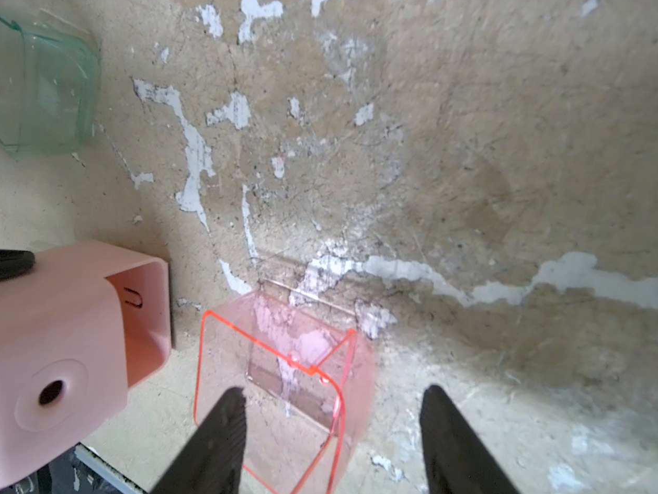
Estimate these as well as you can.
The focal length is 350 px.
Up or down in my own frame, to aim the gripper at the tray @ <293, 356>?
down

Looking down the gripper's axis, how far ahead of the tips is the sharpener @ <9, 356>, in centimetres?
1.4

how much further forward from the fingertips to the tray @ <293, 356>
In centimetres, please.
4.5

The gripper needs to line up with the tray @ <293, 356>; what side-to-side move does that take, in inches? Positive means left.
0.7

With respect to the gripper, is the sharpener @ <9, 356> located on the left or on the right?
left

